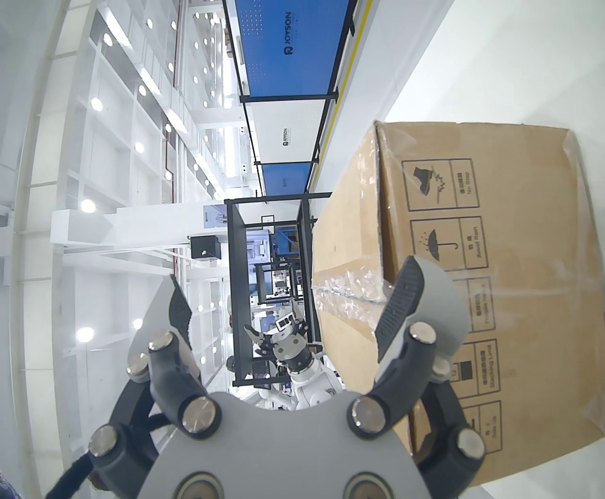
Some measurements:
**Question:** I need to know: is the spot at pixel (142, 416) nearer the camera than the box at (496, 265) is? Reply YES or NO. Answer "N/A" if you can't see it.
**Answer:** YES

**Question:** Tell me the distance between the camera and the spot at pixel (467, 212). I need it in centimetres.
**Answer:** About 14 centimeters from the camera.

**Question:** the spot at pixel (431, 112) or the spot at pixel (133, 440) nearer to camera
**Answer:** It's the spot at pixel (133, 440).

